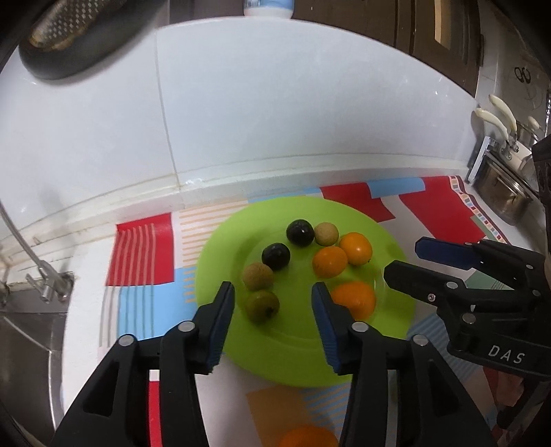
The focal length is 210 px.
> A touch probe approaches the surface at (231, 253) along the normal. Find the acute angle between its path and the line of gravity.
17 deg
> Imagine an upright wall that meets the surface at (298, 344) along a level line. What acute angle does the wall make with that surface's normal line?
23 deg
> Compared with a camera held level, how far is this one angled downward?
43 deg
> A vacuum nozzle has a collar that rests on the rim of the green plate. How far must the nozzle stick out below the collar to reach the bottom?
1.6 cm
